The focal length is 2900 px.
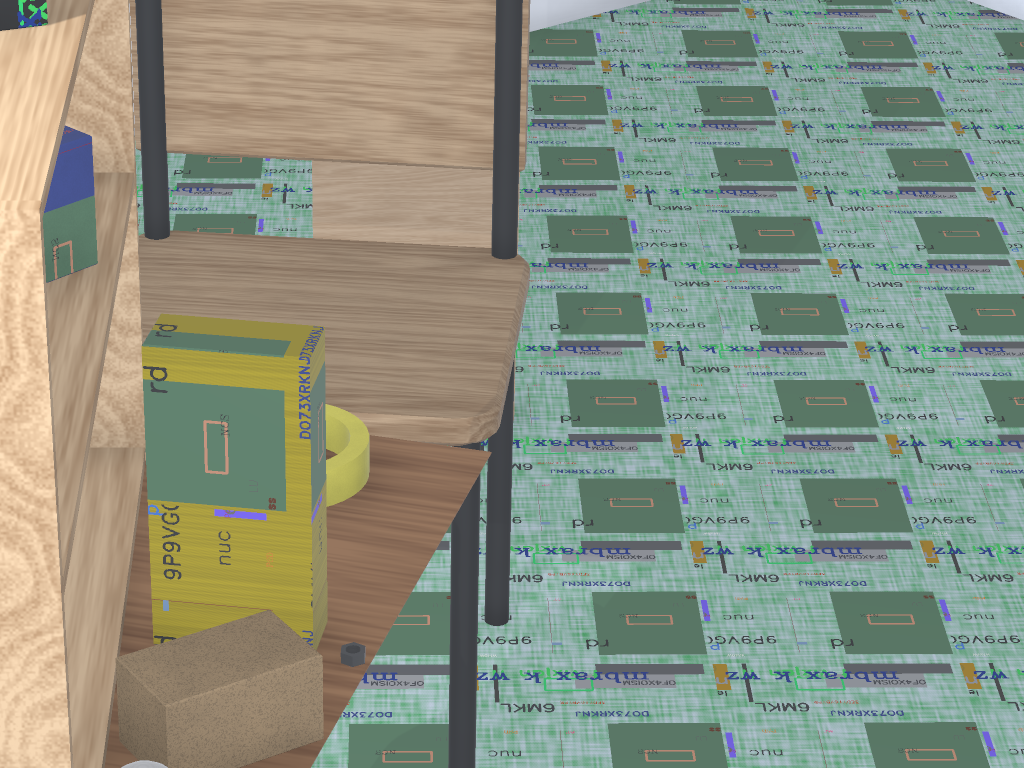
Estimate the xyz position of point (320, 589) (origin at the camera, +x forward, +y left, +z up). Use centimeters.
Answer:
(156.2, 10.3, -11.0)

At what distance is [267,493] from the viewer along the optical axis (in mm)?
1516

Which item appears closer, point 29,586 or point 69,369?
point 29,586

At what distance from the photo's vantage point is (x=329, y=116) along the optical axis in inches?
121.51

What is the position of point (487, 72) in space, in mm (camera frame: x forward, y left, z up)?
(3048, 26, 327)

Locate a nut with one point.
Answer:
(353,654)

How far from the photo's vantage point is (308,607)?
5.063 feet

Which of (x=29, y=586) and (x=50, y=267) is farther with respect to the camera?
(x=50, y=267)

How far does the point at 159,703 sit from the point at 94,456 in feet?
1.126

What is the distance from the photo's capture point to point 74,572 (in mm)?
1618

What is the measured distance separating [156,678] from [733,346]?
261.8cm

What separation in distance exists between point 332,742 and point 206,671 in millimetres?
1678

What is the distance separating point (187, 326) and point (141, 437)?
0.255 metres

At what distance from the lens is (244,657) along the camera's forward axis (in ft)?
4.797

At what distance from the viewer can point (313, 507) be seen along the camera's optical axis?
4.992ft

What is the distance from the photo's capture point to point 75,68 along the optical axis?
1.325m

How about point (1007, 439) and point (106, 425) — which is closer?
point (106, 425)

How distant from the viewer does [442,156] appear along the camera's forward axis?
309.5 centimetres
